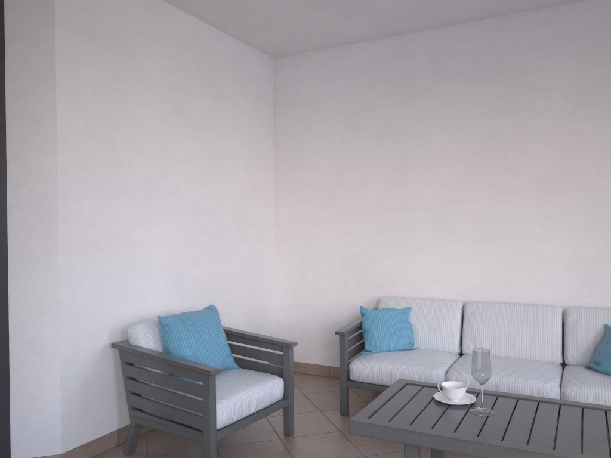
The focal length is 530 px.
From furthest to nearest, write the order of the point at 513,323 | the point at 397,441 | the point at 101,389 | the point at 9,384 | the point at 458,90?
the point at 458,90
the point at 513,323
the point at 101,389
the point at 9,384
the point at 397,441

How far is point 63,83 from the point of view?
294cm

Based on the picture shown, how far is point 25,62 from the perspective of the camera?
2.85 meters

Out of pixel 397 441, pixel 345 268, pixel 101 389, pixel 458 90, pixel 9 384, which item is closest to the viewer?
pixel 397 441

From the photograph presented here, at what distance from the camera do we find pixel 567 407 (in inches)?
98.2

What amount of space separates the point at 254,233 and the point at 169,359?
1868mm

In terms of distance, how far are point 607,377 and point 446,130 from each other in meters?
2.07

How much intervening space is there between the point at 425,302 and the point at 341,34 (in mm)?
2259

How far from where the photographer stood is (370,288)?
4.49m

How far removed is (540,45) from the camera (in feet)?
12.6

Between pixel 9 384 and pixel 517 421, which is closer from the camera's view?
pixel 517 421

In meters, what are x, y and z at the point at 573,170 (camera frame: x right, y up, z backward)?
(1.90, 0.42, -3.76)

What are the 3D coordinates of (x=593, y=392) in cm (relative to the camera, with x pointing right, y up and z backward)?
(163, -93, -300)

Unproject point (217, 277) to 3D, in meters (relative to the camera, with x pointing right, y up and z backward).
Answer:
(-0.69, -0.38, -4.15)

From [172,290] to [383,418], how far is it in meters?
1.89

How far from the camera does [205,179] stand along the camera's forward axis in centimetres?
402

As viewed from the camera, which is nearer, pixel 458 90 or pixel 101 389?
pixel 101 389

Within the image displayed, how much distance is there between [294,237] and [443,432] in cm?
283

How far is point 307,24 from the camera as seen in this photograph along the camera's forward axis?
4091 millimetres

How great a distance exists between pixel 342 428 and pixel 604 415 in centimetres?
163

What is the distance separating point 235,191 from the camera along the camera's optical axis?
437 cm

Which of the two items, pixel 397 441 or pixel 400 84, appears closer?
pixel 397 441

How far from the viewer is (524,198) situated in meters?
3.91
